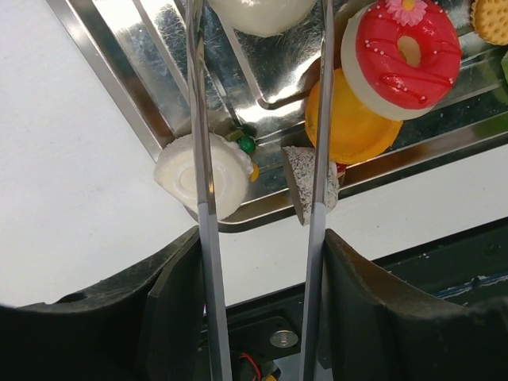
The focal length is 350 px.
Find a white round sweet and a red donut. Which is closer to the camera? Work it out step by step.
White round sweet: at (261, 17), depth ≈ 16.4 cm
Red donut: at (402, 49), depth ≈ 19.2 cm
Depths: 16.4 < 19.2
Closer: white round sweet
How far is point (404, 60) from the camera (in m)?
0.178
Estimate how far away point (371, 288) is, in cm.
8.2
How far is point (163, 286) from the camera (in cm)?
8.3
